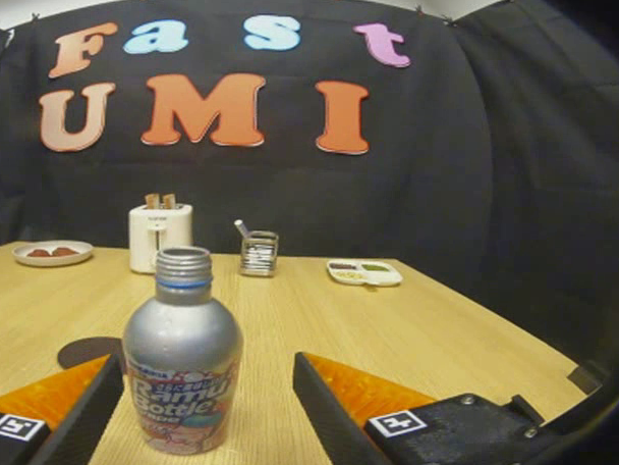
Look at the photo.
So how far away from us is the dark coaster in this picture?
26.6 cm.

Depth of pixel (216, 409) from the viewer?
16.0 cm.

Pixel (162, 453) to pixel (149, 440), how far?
1.5 cm.

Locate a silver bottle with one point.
(182, 364)

